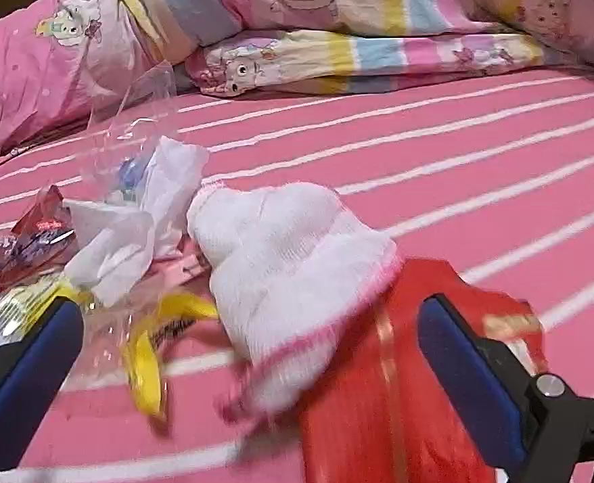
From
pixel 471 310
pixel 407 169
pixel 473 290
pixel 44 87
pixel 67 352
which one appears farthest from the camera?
pixel 44 87

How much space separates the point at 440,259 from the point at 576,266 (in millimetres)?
111

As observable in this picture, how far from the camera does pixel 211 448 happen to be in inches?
7.64

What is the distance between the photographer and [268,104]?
0.525m

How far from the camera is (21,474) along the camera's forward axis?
0.556 feet

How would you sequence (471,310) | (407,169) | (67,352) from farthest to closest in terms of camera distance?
1. (407,169)
2. (471,310)
3. (67,352)

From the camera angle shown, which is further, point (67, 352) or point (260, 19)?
point (260, 19)

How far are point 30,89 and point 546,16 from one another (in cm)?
80.8

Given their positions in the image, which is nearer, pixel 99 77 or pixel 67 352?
pixel 67 352

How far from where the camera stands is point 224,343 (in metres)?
0.251

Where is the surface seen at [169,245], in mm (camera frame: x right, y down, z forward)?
(-87, 4, 279)

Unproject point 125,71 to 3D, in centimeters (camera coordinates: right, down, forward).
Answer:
(-24.2, -23.8, 52.1)

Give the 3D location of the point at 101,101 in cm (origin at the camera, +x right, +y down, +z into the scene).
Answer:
(-28.1, -19.7, 52.9)

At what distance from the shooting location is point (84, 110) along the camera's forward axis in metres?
0.522

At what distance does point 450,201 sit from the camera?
340mm

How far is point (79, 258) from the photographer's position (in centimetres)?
23.6

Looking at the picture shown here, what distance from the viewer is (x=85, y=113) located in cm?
52.8

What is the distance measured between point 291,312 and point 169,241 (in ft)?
0.443

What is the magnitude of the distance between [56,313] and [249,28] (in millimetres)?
529

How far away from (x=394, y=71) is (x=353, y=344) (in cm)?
44.1

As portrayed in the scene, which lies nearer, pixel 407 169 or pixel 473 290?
pixel 473 290

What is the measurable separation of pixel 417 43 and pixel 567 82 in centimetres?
27.4

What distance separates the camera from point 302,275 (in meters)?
0.207
